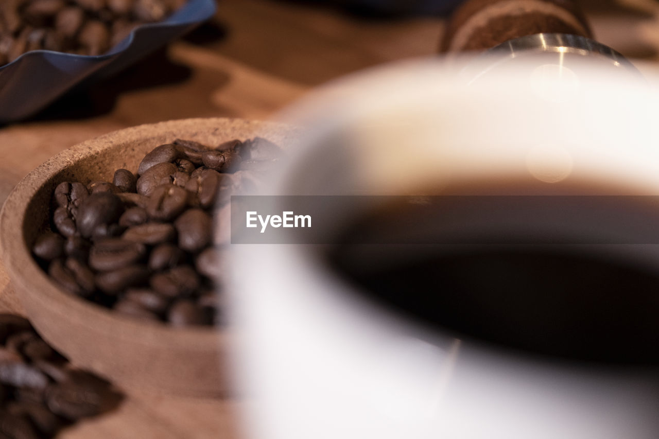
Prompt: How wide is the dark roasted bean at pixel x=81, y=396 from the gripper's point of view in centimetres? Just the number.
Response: 0.7

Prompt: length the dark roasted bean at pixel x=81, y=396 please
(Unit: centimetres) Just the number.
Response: 1.1

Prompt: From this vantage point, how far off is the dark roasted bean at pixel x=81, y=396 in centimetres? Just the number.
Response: 14.4

